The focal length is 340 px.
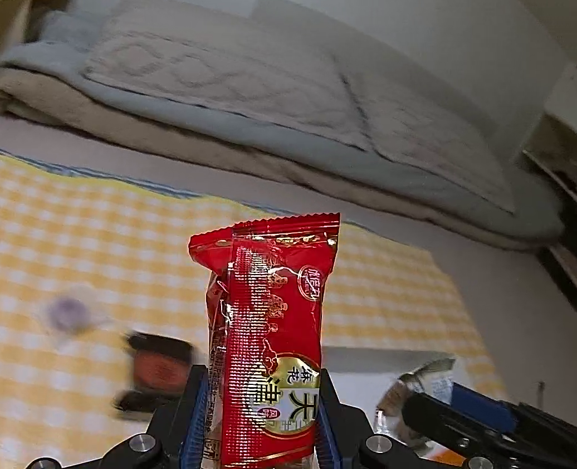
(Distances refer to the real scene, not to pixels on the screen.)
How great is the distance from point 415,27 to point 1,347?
4.469 feet

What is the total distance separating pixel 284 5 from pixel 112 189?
84.3cm

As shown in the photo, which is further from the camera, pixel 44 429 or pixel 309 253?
pixel 44 429

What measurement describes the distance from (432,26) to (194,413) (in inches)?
53.43

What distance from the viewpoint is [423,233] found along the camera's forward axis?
86.9 cm

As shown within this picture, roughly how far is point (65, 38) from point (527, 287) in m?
1.489

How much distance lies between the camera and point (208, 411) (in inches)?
3.53

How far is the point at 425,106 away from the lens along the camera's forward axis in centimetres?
103.4

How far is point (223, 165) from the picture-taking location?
27.97 inches

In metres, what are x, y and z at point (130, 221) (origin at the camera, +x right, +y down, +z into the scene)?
(-0.214, -0.023, 0.439)

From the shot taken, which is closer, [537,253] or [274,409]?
[274,409]

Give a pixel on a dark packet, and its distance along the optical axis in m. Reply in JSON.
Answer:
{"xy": [155, 374], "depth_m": 0.266}

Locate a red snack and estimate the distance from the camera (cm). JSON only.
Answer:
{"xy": [266, 374], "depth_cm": 9.1}

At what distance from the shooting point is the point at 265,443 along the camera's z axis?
0.082m

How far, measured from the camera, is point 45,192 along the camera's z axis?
40.1 cm

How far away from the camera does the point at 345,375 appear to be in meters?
0.379

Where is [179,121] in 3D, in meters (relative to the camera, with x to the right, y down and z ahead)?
(-0.215, -0.236, 0.653)

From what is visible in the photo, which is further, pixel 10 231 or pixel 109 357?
pixel 10 231

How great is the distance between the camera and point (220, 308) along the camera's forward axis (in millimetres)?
102
